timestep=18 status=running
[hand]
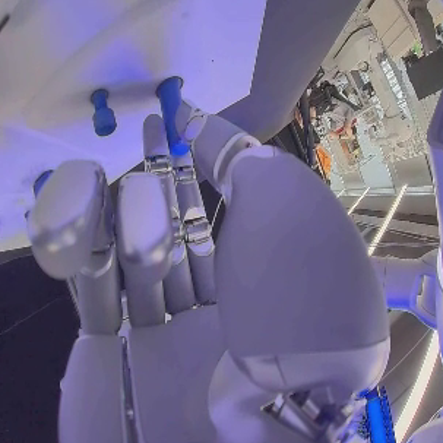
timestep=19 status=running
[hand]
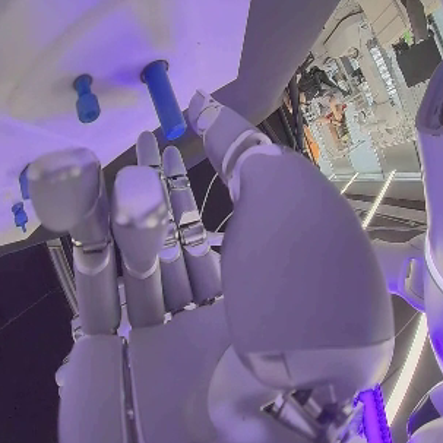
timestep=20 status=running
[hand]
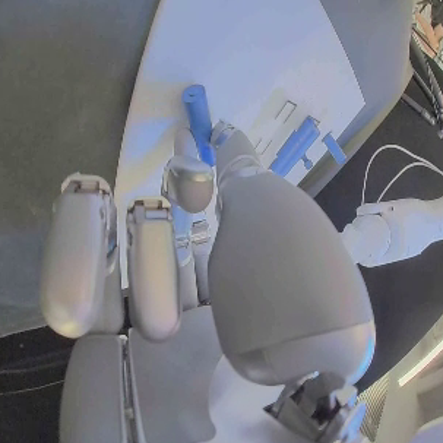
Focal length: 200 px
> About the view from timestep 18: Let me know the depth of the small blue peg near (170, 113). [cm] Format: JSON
{"estimate_cm": 12}
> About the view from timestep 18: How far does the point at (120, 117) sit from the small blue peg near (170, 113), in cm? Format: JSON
{"estimate_cm": 4}
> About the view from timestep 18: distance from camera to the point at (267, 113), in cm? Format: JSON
{"estimate_cm": 34}
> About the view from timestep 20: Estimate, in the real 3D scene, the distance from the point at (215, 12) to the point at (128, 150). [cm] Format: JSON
{"estimate_cm": 8}
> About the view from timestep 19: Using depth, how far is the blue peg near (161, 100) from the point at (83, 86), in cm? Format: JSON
{"estimate_cm": 5}
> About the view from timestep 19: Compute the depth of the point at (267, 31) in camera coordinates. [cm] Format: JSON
{"estimate_cm": 15}
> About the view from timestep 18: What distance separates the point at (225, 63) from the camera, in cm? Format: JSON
{"estimate_cm": 14}
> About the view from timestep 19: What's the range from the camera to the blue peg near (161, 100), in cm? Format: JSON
{"estimate_cm": 11}
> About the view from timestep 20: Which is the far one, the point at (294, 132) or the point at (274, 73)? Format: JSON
{"estimate": "point at (294, 132)"}
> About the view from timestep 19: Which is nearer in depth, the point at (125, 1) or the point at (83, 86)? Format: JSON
{"estimate": "point at (125, 1)"}
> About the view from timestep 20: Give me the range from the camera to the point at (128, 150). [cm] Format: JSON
{"estimate_cm": 12}
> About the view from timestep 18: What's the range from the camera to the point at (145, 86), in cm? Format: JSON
{"estimate_cm": 12}
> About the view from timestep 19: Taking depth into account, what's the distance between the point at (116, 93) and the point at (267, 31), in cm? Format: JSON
{"estimate_cm": 15}
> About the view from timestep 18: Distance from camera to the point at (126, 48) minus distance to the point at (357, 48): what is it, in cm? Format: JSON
{"estimate_cm": -162}
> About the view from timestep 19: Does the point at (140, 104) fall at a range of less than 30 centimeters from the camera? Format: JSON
{"estimate": true}
